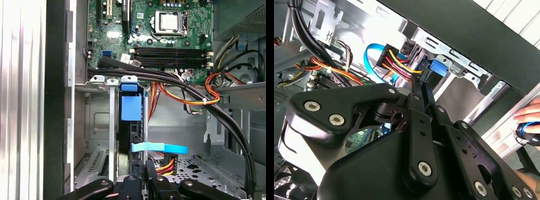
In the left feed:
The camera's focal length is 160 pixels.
Estimate how far from the lens the flat blue lead at column 160, row 147 is.
Answer:
About 17.2cm
In this picture, how far from the camera is point column 157, row 134?
Answer:
About 33.7cm
Farther one, point column 55, row 135 or point column 117, row 168?
Answer:
Point column 117, row 168
What's the camera depth reading for point column 174, row 117?
Answer:
About 34.0cm
Could you check if point column 191, row 20 is closer to the camera than 70cm? Write 1 for yes and 0 for no.
Answer:
1
Give me the range from the camera to point column 141, row 27.
Answer:
About 32.2cm
How far from the camera would you say point column 216, row 47 is?
Answer:
About 34.0cm
need distance point column 117, row 168 to the flat blue lead at column 160, row 147
Answer:
About 5.3cm
